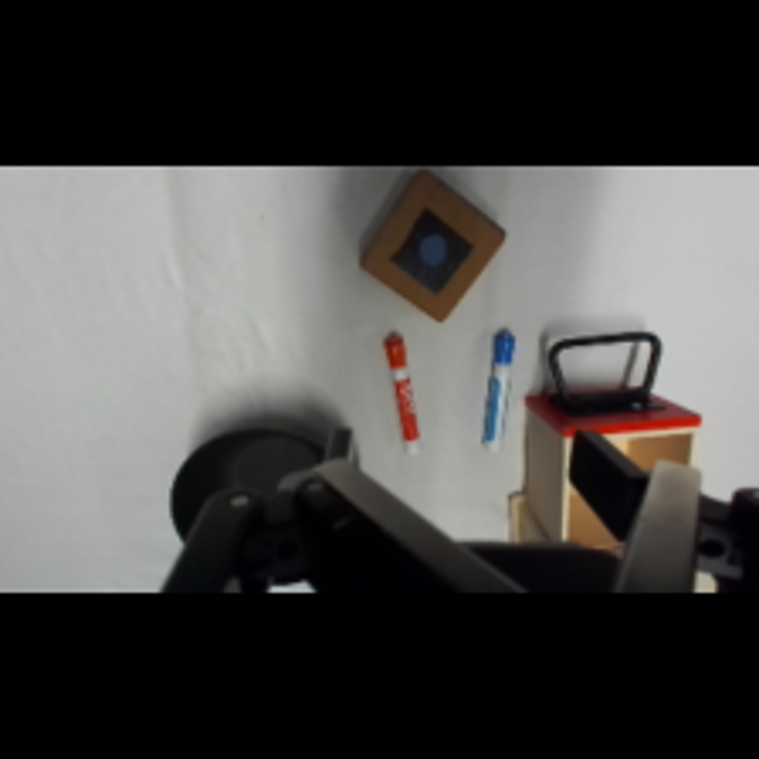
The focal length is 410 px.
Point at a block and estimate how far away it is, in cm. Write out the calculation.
Location: (432, 245)
Endpoints: (398, 294), (465, 200)
Span in pixels = sqrt((465 - 398)^2 + (294 - 200)^2) = 115 px
Actual span ≈ 9.1 cm
Distance = focal length * actual span / span in pixels = 410 * 9.1 / 115 = 32.4 cm
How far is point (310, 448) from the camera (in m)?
0.431
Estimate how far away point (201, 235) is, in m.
0.362
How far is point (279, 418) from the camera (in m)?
0.429
